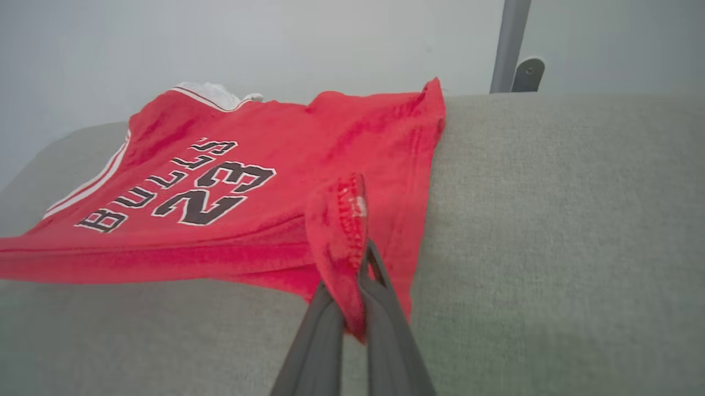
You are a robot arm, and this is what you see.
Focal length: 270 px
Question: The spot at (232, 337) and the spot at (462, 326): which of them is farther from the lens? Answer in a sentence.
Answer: Measured from the camera, the farther of the spot at (232, 337) and the spot at (462, 326) is the spot at (232, 337).

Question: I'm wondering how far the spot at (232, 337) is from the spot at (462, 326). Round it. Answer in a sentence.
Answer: Taking depth into account, the spot at (462, 326) and the spot at (232, 337) are 15 centimetres apart.

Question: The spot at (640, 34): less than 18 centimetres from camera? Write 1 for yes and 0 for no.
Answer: 0

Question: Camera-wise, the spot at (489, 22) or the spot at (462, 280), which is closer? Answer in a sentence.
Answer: Comparing the spot at (489, 22) and the spot at (462, 280), the smaller distance from the camera belongs to the spot at (462, 280).

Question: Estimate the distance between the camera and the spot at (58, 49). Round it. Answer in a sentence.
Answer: Along the camera's viewing axis, the spot at (58, 49) is 57 centimetres out.

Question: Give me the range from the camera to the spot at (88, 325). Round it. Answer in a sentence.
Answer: The spot at (88, 325) appears at a camera distance of 22 centimetres.

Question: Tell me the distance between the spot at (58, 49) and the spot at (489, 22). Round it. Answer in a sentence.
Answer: A straight line from the spot at (58, 49) to the spot at (489, 22) would be 89 centimetres long.

